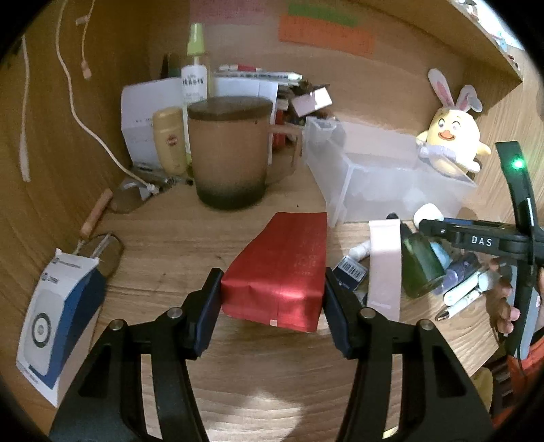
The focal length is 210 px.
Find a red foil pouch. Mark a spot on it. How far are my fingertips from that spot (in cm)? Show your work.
Where the fingertips would meet: at (271, 274), depth ~ 13.1 cm
Red foil pouch: at (286, 262), depth ~ 11.5 cm
Forward = object depth - fingertip depth = 11.5 - 13.1 = -1.6 cm
Right of the fingertips ~ 0.8 cm
Down from the fingertips ~ -1.1 cm
Straight-line distance = sqrt(forward**2 + right**2 + down**2) = sqrt((-1.6)**2 + 0.8**2 + (-1.1)**2) = 2.1 cm
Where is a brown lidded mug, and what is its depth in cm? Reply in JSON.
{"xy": [231, 150], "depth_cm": 18.4}
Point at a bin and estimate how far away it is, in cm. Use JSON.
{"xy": [384, 170], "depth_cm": 18.0}
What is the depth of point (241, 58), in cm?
31.2
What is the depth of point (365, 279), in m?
0.174
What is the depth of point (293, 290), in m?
0.093
